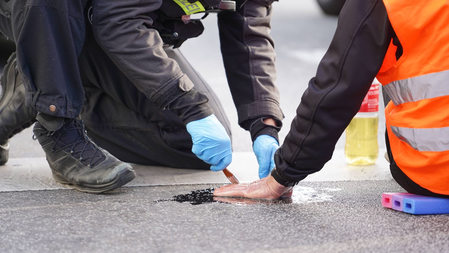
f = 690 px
Of the dark work trousers at column 138, row 113 and the black combat boot at column 81, row 159, the camera is farther from the dark work trousers.
The real-world width of the black combat boot at column 81, row 159 is close to 0.11 m.
The range from the camera to the plastic bottle at column 364, row 131 is 1.93 m.
The breadth of the plastic bottle at column 364, row 131 is about 0.08 m.
